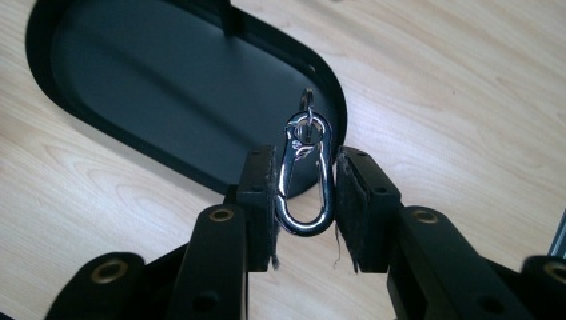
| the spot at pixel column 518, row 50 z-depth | 313 mm |
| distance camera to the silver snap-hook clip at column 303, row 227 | 95 mm |
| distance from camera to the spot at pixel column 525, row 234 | 294 mm |
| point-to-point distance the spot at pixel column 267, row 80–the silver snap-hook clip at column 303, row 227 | 218 mm |
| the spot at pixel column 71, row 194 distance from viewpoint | 266 mm |
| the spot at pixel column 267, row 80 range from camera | 287 mm |
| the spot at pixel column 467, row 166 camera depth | 296 mm |
